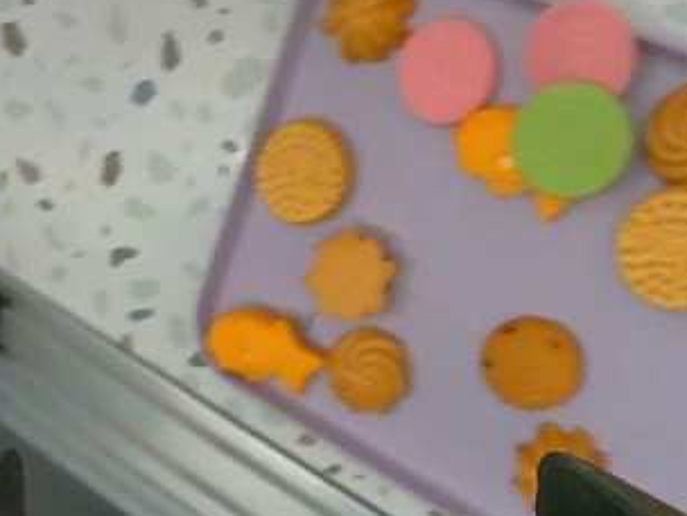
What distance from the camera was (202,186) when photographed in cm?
46.0

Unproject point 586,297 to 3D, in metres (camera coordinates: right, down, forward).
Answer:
(0.101, 0.017, 0.379)

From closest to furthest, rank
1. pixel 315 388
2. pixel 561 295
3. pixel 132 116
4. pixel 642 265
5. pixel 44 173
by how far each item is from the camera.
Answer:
pixel 642 265, pixel 561 295, pixel 315 388, pixel 132 116, pixel 44 173

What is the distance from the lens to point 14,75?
50.6cm

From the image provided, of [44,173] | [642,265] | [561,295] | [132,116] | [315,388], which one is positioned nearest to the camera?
[642,265]

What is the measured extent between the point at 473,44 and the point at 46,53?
0.245 m

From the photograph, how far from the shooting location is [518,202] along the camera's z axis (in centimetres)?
38.8

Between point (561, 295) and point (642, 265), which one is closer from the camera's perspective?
point (642, 265)

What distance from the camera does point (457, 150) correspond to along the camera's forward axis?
383 mm

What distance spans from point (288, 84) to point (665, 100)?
16.8 centimetres

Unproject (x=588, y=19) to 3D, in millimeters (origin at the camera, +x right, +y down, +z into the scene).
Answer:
(92, -89, 355)

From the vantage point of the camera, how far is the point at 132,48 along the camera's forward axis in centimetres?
47.0

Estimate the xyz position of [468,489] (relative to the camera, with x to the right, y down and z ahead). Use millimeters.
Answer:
(58, 108, 410)

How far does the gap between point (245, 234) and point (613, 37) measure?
0.630 ft

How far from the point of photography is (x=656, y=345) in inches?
14.52

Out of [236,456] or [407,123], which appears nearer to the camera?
[407,123]

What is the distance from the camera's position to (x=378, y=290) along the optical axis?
405mm

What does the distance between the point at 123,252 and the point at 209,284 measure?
6.6 cm

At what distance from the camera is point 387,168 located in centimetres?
41.2

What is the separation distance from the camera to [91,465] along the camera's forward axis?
0.508 meters

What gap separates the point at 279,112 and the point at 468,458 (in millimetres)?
185

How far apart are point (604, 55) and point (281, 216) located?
0.157 metres

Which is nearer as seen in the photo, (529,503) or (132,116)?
(529,503)
